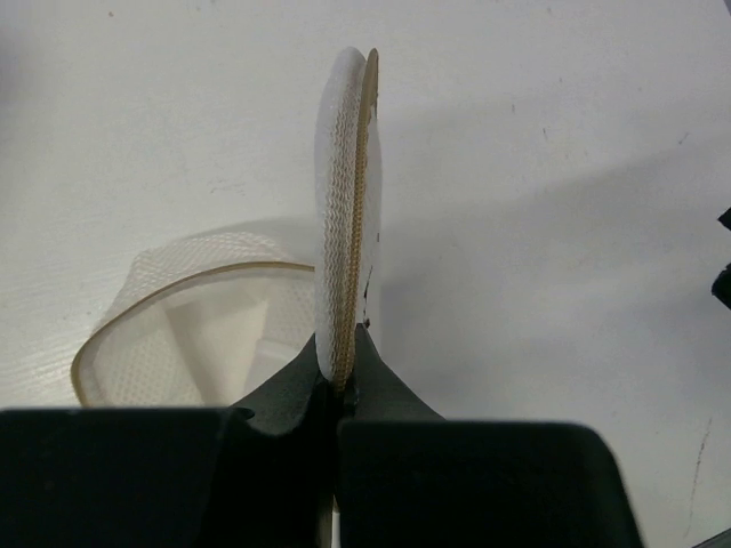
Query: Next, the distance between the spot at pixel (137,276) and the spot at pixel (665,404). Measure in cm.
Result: 44.1
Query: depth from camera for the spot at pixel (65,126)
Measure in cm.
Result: 33.8
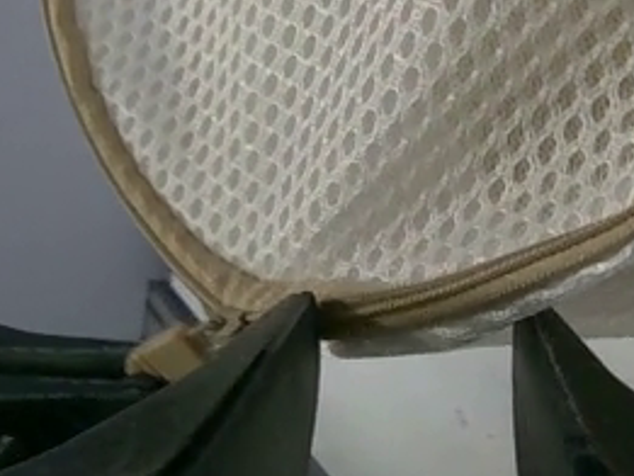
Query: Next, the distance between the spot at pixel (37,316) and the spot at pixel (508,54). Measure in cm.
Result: 68.3
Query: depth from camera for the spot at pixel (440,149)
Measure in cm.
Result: 13.2
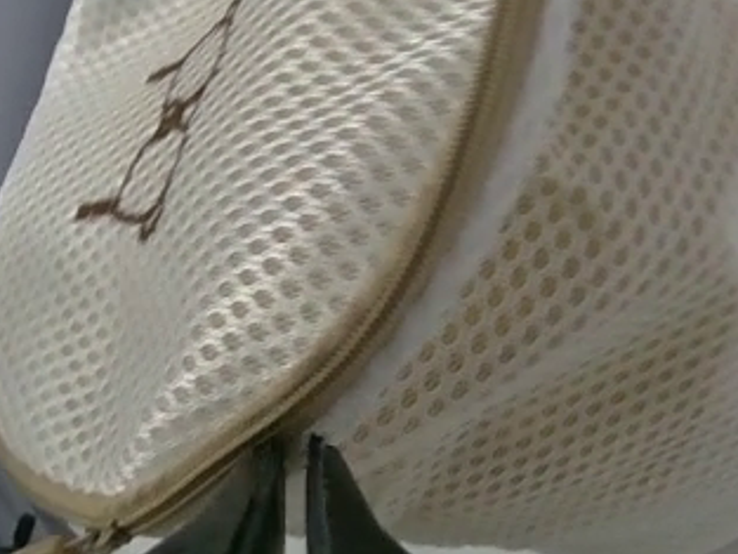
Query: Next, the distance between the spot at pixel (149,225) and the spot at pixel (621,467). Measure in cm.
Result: 10.0
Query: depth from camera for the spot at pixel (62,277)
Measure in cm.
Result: 18.6
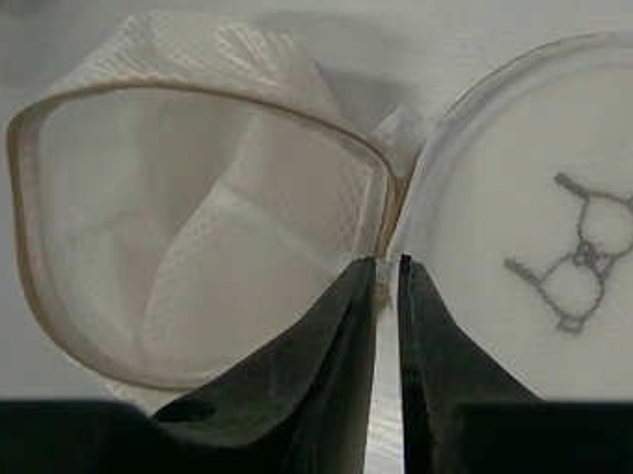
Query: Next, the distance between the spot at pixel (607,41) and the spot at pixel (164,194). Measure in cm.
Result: 20.7
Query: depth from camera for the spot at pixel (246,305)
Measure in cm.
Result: 30.6
